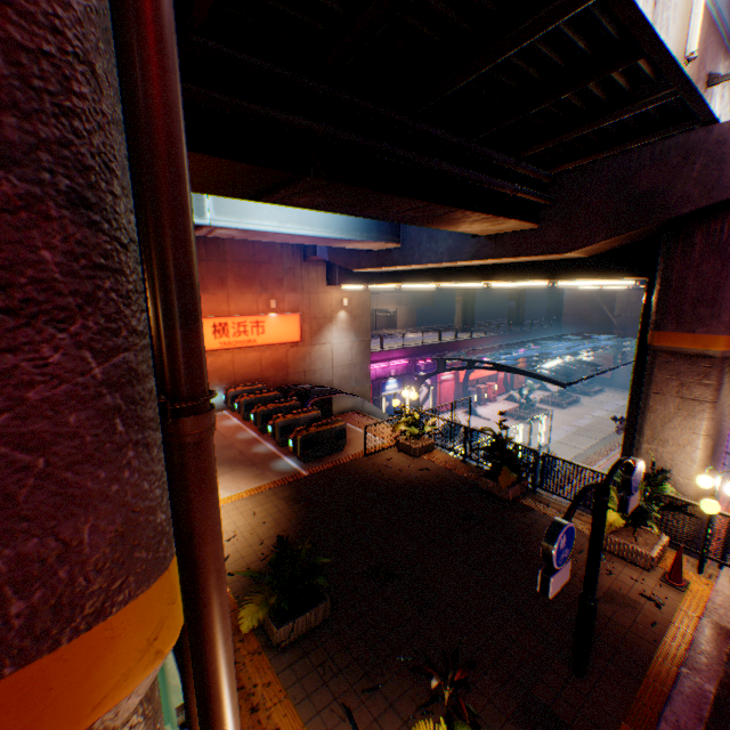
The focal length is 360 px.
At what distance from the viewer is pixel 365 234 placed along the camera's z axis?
1315 centimetres

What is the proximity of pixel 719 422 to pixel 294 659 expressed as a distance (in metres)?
10.6

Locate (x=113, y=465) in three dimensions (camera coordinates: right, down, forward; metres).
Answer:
(-0.76, 0.31, 1.10)

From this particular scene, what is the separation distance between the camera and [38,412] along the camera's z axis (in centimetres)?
94

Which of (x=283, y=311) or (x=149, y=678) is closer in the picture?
(x=149, y=678)

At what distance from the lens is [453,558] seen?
8.21 meters

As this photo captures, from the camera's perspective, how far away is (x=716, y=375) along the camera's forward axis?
321 inches

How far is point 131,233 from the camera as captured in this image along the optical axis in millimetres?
1142

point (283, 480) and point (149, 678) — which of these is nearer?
point (149, 678)

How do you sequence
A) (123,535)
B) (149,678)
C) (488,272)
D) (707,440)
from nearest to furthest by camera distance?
(123,535)
(149,678)
(707,440)
(488,272)

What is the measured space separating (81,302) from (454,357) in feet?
92.8

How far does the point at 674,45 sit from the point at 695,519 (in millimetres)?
9044

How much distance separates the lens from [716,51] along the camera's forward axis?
6449 mm

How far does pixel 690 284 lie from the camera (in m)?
8.16

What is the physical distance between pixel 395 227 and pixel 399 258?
1.15m

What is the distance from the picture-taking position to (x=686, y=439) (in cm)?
866

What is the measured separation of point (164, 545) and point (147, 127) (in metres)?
1.55

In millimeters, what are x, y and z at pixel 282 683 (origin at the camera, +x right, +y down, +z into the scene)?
(-1268, 4889, 5598)

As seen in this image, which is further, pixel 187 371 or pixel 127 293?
pixel 187 371

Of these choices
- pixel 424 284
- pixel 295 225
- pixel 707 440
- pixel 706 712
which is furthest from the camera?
pixel 424 284

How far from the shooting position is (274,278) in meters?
19.3

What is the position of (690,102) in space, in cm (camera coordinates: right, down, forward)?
(574, -464, 644)

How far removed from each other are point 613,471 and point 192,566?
5635 mm
